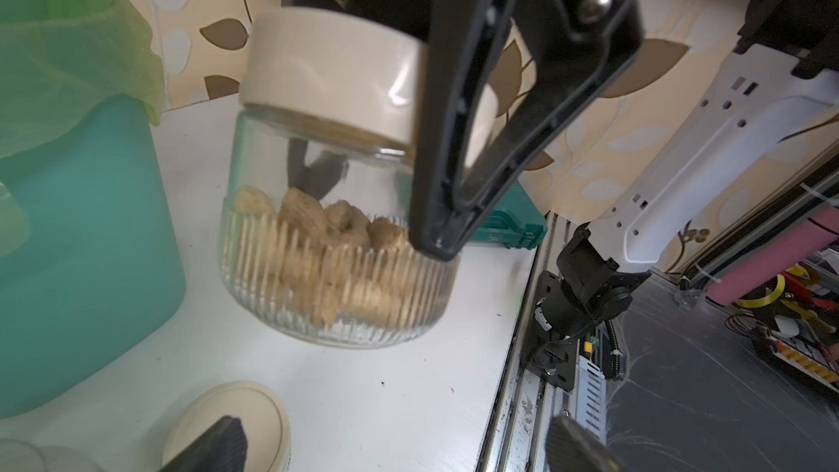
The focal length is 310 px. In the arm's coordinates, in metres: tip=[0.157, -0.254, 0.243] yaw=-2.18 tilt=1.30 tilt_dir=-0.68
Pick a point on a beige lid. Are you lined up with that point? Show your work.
Beige lid: at (337, 68)
Where the gripper would land if lowered vertically: below the picture
Gap right in the picture ≈ -0.035 m
Gap up in the picture ≈ 0.051 m
Picture right, in the arm's axes = (cos(yaw), sin(yaw)) = (cos(-2.18), sin(-2.18)) = (-0.572, -0.820)
Picture up, in the arm's axes = (-sin(yaw), cos(yaw)) = (0.820, -0.572)
Move = gap right × picture right + gap up × picture up = -0.035 × (-0.572, -0.820) + 0.051 × (0.820, -0.572) = (0.062, 0.000) m
Target = tip + move = (0.157, -0.254) + (0.062, 0.000) = (0.219, -0.254) m
Distance to move = √(0.062² + 0.000²) = 0.062 m
Lined up (within 0.02 m)? 0.062 ≥ 0.02, so no
